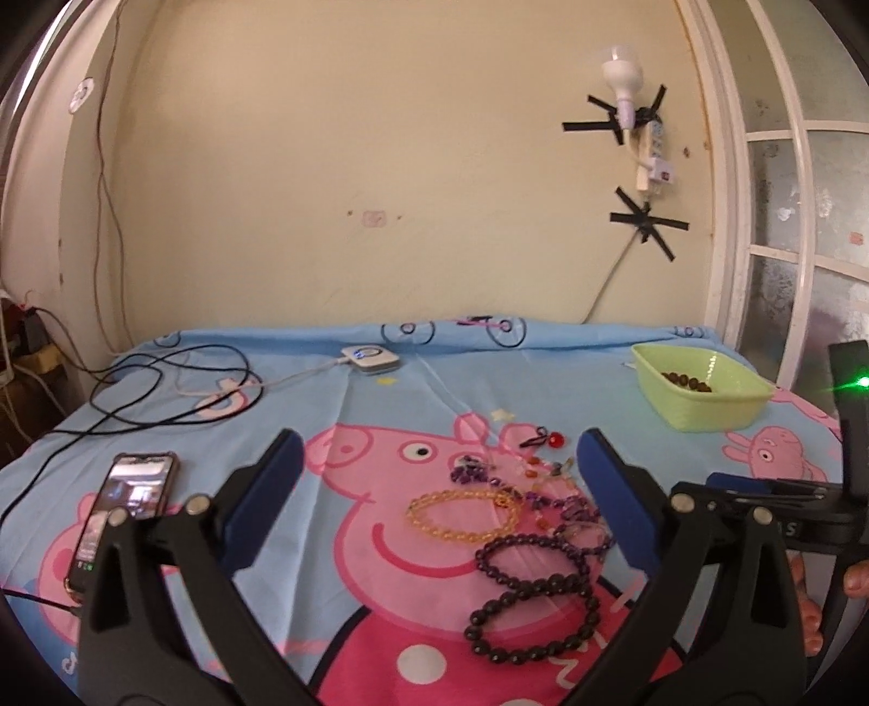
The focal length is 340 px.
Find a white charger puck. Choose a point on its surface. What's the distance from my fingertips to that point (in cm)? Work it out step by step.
Where the fingertips would meet: at (437, 432), depth ≈ 13.1 cm
White charger puck: at (372, 360), depth ≈ 44.4 cm
Ahead = object depth − fingertip depth = 44.4 − 13.1 = 31.3 cm
Right of the fingertips ≈ -8.7 cm
Down from the fingertips ≈ -1.4 cm
Straight-line distance = √(ahead² + right² + down²) = √(31.3² + (-8.7)² + (-1.4)²) = 32.5 cm
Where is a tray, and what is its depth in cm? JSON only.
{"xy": [701, 413], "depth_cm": 25.8}
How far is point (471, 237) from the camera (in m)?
0.51
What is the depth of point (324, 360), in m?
0.46
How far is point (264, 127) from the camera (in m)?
0.40
